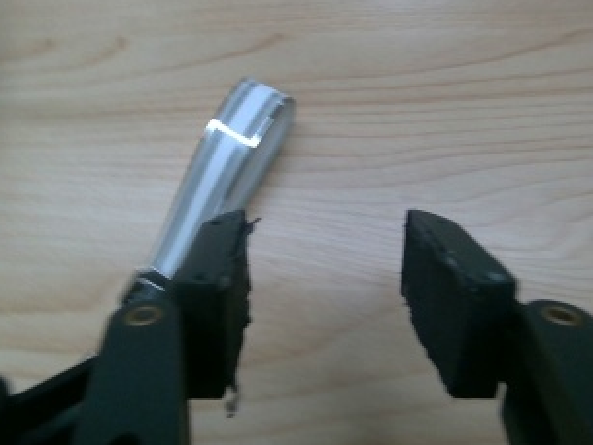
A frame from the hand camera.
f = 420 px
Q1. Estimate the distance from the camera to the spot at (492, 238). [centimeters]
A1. 13.7

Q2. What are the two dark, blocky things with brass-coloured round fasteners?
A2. The gripper's jaws

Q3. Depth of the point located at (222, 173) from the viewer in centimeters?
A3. 13.2

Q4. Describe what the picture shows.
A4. Two black gripper jaws are held open over a light wood-grain surface, with a shiny, clear or silvery handle-like object lying partly behind the left jaw.

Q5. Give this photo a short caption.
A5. Open black gripper above a wooden surface

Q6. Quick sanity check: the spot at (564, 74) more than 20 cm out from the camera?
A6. No.

